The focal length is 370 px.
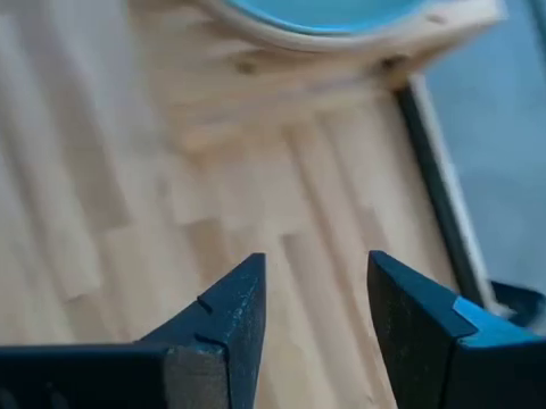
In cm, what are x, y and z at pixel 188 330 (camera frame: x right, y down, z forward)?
(-1.4, 2.1, 6.2)

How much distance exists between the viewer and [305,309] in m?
0.400

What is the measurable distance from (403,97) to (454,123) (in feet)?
3.875

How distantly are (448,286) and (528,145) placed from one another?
4.641ft

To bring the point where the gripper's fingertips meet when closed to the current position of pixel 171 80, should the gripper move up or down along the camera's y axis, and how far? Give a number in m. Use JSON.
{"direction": "up", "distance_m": 0.092}

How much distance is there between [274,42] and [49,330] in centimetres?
33.5

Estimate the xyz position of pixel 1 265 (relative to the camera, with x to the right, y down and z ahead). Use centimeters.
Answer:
(-25.3, 5.7, 34.9)

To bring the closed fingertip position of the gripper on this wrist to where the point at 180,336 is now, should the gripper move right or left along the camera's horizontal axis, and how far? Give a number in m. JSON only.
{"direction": "left", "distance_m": 0.029}

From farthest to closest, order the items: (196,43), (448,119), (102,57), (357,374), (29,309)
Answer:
1. (448,119)
2. (357,374)
3. (102,57)
4. (29,309)
5. (196,43)

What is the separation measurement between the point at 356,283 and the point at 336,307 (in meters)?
0.035

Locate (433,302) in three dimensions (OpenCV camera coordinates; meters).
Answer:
(0.032, 0.020, 0.073)

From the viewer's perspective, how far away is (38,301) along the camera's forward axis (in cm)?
35.3

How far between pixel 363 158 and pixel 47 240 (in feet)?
1.108

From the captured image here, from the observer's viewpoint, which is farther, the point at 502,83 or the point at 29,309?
the point at 502,83

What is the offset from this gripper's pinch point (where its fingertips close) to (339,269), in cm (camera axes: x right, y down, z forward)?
(6.1, 5.4, 30.0)

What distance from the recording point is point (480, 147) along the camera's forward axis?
145.5 centimetres

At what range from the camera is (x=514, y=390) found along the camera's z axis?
48mm

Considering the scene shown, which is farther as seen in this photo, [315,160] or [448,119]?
[448,119]

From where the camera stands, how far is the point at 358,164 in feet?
1.374

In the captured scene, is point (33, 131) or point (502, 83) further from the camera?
point (502, 83)

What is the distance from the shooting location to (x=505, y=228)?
57.38 inches

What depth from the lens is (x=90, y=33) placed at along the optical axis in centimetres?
37.2

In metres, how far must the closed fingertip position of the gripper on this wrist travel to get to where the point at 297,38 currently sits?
0.137

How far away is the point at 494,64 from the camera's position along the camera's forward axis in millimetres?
1489

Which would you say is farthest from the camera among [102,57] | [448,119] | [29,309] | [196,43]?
[448,119]

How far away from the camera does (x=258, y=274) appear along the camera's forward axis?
8.9 centimetres

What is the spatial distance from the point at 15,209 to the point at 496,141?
5.355 ft
